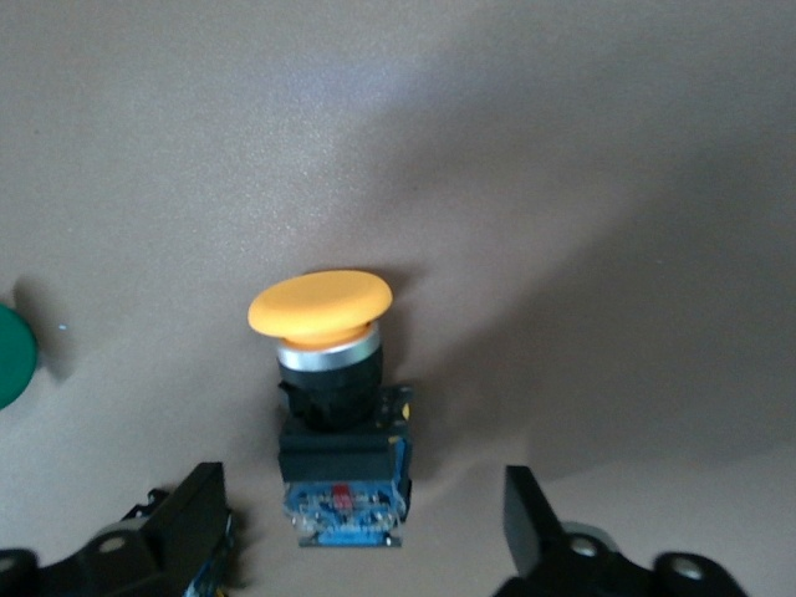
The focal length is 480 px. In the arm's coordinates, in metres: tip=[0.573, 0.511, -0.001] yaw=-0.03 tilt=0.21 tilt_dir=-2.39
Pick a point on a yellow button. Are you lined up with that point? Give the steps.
Yellow button: at (327, 398)
Spot straight below the gripper: (369, 475)
Offset right in the picture ≈ -0.004 m
Offset up in the picture ≈ 0.042 m
Picture right, in the arm's axes = (cos(yaw), sin(yaw)) = (cos(-0.03), sin(-0.03)) = (1.000, -0.030)
Picture up, in the arm's axes = (-sin(yaw), cos(yaw)) = (0.030, 1.000)
Move = offset right × picture right + offset up × picture up = -0.004 × (1.000, -0.030) + 0.042 × (0.030, 1.000) = (-0.003, 0.042) m
New position = tip + move = (0.573, 0.511) + (-0.003, 0.042) = (0.570, 0.553) m
Length of the move = √((-0.003)² + 0.042²) = 0.042 m
Lined up (within 0.02 m)? 0.042 ≥ 0.02, so no
